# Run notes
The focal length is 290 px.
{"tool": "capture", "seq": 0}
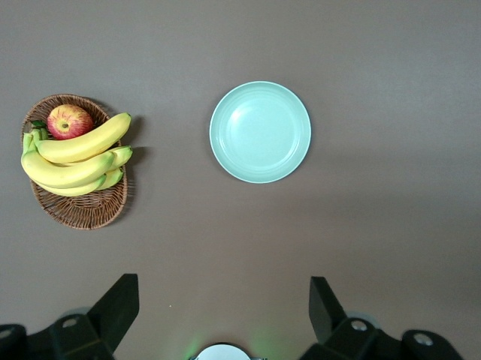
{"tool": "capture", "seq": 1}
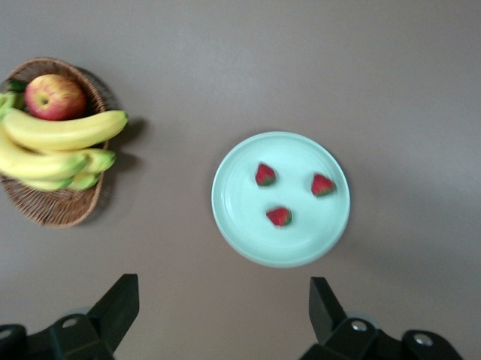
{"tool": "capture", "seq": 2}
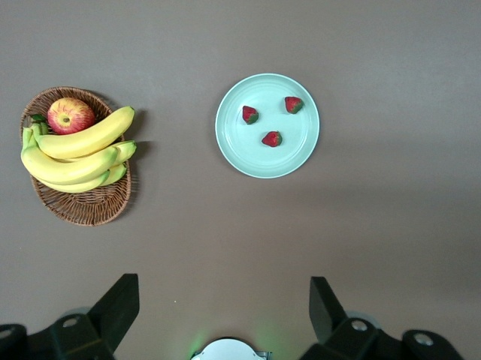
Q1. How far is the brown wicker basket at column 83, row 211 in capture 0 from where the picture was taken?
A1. 63.4cm

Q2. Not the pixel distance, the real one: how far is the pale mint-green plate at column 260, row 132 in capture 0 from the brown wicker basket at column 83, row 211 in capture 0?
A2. 42.2cm

